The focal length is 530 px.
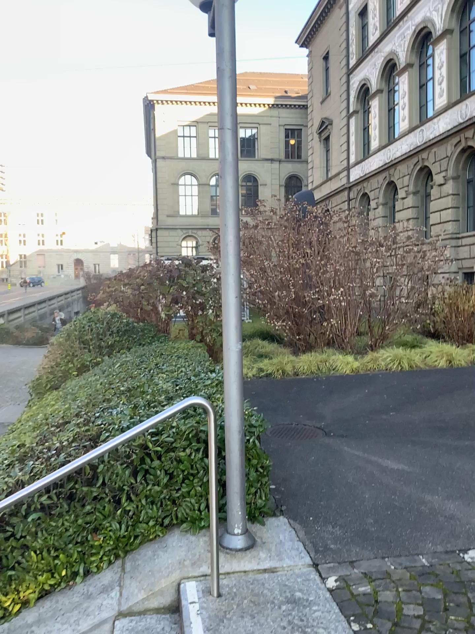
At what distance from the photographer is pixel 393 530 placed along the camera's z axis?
10.4ft

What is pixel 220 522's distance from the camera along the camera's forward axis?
10.7 feet

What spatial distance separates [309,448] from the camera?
4906mm

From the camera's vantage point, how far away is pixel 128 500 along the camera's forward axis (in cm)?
346

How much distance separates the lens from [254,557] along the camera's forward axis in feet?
9.51

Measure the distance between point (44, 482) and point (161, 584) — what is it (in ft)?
2.82

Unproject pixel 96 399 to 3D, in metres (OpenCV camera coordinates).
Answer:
(-1.23, 0.78, 4.65)

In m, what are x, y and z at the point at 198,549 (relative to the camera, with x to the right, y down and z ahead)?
(-0.22, 1.35, 2.98)

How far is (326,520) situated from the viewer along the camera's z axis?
11.0ft

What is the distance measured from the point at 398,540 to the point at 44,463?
2.36m

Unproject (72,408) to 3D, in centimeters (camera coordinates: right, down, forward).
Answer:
(-144, 86, 464)

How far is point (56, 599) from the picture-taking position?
308cm

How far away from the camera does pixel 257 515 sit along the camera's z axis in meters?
3.34

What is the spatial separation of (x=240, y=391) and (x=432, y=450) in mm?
2474

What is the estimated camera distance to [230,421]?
9.91 ft

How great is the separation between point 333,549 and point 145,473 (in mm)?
1279
